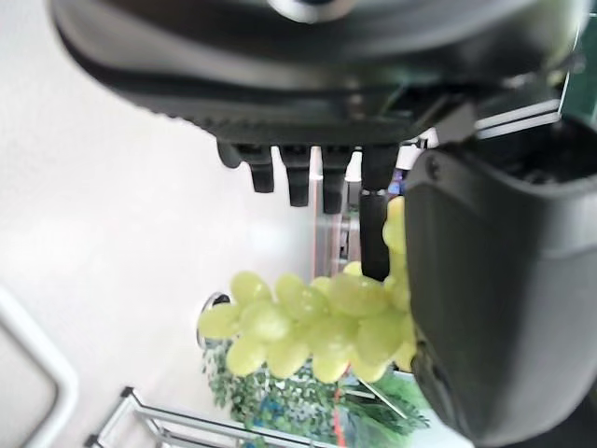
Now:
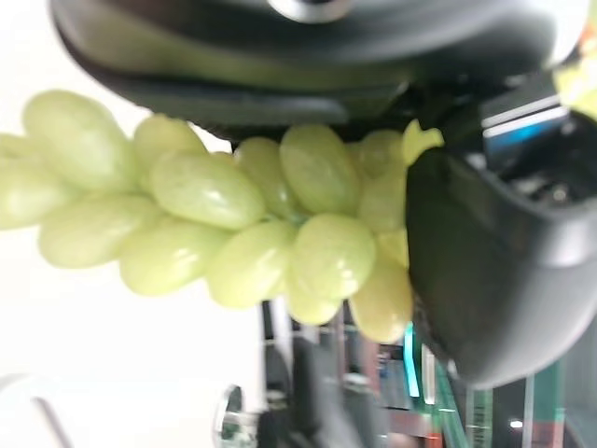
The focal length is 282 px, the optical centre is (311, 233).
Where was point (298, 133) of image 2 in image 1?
moved
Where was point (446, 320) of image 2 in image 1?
on the gripper
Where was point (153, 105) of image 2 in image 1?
on the gripper
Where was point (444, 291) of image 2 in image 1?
on the gripper
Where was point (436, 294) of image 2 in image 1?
on the gripper
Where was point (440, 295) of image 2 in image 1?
on the gripper
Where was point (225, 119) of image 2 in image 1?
on the gripper
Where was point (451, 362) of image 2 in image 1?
on the gripper
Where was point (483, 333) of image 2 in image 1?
on the gripper
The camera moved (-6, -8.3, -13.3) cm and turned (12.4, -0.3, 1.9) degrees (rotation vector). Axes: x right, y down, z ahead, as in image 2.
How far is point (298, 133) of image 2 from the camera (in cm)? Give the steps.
Match in image 1: it moved, so can't triangulate
Depth ~ 7.5 cm
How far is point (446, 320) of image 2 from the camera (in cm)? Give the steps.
Match in image 1: it moves with the camera, so can't triangulate
Depth ~ 7.0 cm
